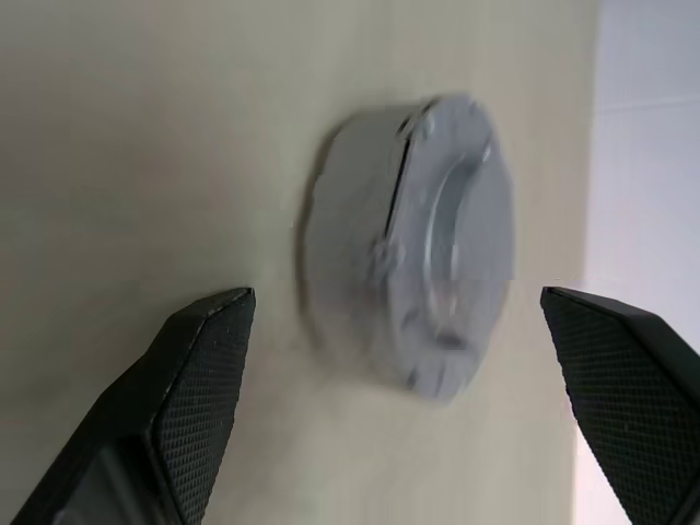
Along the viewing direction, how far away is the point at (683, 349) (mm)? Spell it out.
Sixty-seven millimetres
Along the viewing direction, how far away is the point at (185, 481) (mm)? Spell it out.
Sixty-four millimetres
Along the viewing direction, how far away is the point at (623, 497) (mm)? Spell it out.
Seventy-three millimetres
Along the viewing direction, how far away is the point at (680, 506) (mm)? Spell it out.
Sixty-three millimetres
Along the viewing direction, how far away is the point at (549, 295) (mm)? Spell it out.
Ninety-nine millimetres
